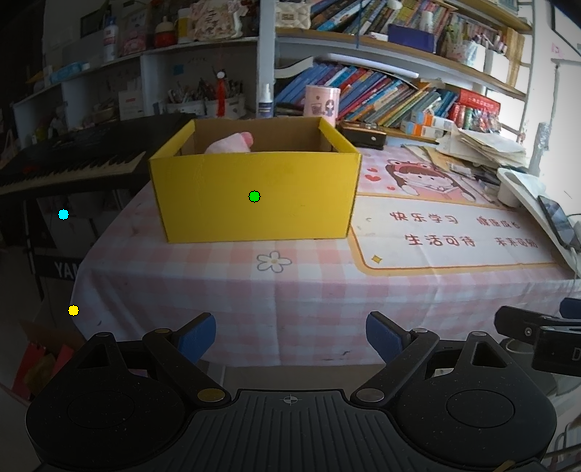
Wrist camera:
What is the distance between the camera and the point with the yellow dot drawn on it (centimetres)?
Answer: 30.3 centimetres
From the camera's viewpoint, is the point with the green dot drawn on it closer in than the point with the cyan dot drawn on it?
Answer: yes
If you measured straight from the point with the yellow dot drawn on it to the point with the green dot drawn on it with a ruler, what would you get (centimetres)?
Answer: 32.3 centimetres
